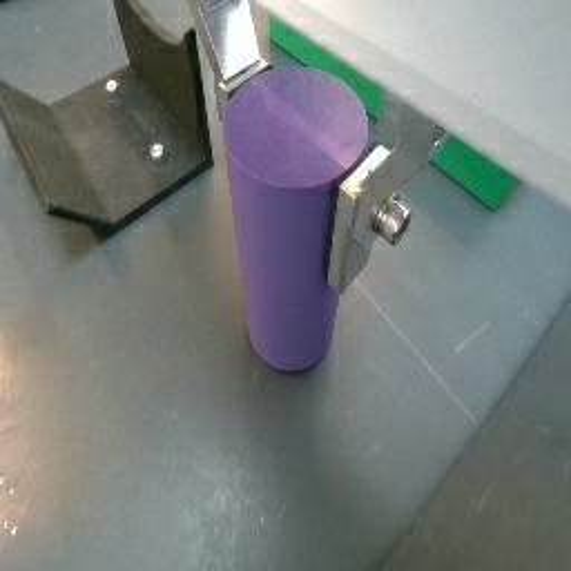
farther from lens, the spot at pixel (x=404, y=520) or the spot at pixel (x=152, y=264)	spot at pixel (x=152, y=264)
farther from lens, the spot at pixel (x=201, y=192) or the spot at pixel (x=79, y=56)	spot at pixel (x=79, y=56)
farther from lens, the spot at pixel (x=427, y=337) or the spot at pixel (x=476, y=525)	spot at pixel (x=427, y=337)
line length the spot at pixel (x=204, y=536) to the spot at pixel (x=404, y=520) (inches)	3.6
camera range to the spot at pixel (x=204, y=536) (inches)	6.1
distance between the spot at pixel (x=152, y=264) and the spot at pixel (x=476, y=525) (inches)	7.7
